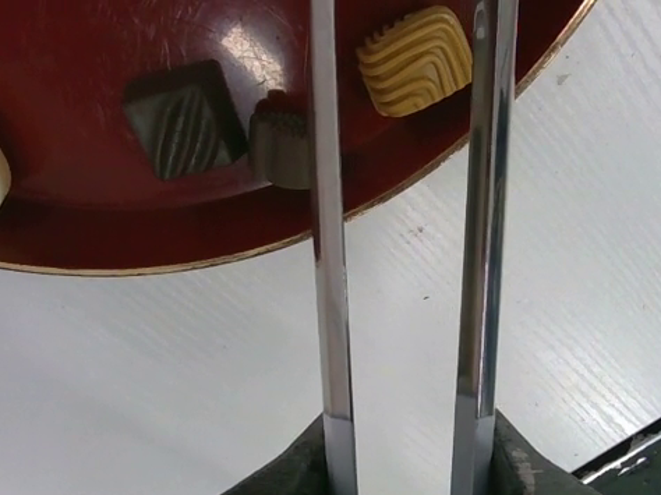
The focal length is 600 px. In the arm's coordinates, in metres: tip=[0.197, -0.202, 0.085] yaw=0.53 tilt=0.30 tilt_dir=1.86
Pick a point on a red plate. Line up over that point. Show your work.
Red plate: pixel (34, 62)
Where the gripper would land: (396, 269)
Error right in the image ≈ -0.097 m
Error up in the image ≈ 0.072 m
Image right, in the arm's axes = (cos(yaw), sin(yaw)) = (cos(0.53), sin(0.53)) = (0.863, 0.506)
Image up, in the arm's axes = (-sin(yaw), cos(yaw)) = (-0.506, 0.863)
Move = error right · image right + error up · image up = -0.097 · (0.863, 0.506) + 0.072 · (-0.506, 0.863) = (-0.120, 0.013) m
Target = tip + move = (0.197, -0.202) + (-0.120, 0.013) = (0.077, -0.189) m
Length of the move = √((-0.120)² + 0.013²) = 0.121 m
Already lined up (within 0.02 m)? 0.121 ≥ 0.02, so no
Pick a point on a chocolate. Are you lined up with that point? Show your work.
Chocolate: pixel (177, 105)
Where the gripper would land: (396, 269)
Error right in the image ≈ -0.056 m
Error up in the image ≈ 0.062 m
Image right, in the arm's axes = (cos(yaw), sin(yaw)) = (cos(0.53), sin(0.53)) = (0.863, 0.506)
Image up, in the arm's axes = (-sin(yaw), cos(yaw)) = (-0.506, 0.863)
Move = error right · image right + error up · image up = -0.056 · (0.863, 0.506) + 0.062 · (-0.506, 0.863) = (-0.080, 0.025) m
Target = tip + move = (0.197, -0.202) + (-0.080, 0.025) = (0.117, -0.177) m
Length of the move = √((-0.080)² + 0.025²) = 0.084 m
Lined up (within 0.02 m)? 0.084 ≥ 0.02, so no
